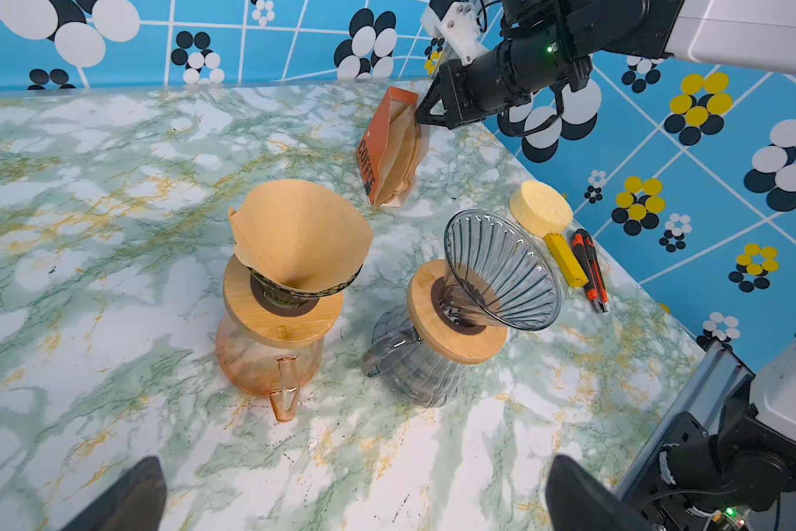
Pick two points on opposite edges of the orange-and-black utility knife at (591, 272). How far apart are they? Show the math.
Actual size ≈ 14.3 cm
Opposite edges: (577, 230), (604, 312)
Apparent size = √((604 - 577)² + (312 - 230)²) = 86 px
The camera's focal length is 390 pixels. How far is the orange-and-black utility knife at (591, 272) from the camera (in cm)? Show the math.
Distance = focal length · actual size / apparent size = 390 · 14.3 / 86 = 64.8 cm
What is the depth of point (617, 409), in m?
0.498
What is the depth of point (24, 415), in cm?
30.1
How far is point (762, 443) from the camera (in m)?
0.349
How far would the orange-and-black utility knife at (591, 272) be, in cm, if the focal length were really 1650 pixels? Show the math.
Distance = focal length · actual size / apparent size = 1650 · 14.3 / 86 = 274.4 cm
